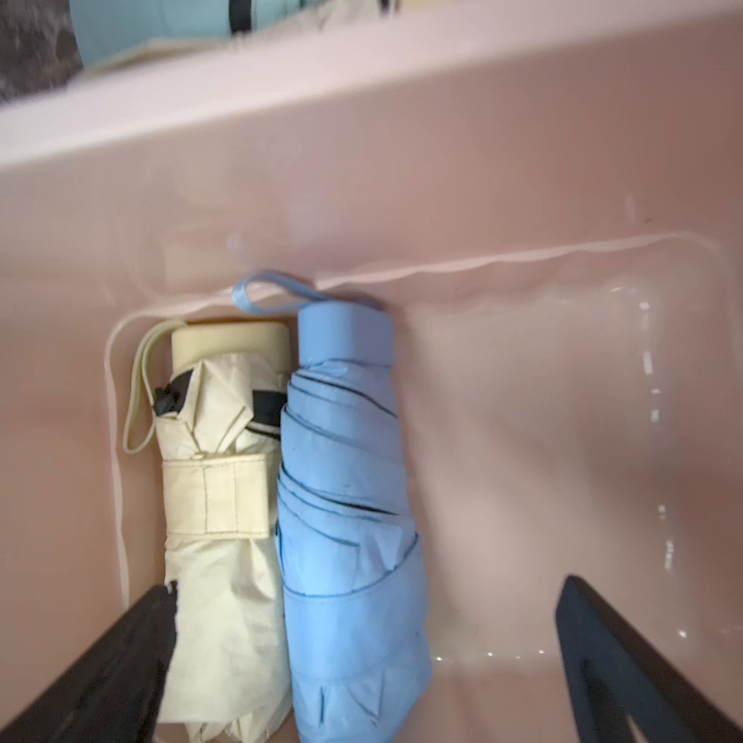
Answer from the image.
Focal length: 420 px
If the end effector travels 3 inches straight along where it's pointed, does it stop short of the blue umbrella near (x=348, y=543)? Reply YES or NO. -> NO.
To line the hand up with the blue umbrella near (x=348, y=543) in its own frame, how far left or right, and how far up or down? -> 0.2 inches to the left, then 1.3 inches down.
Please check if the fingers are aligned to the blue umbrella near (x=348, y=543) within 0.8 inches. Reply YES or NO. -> NO.
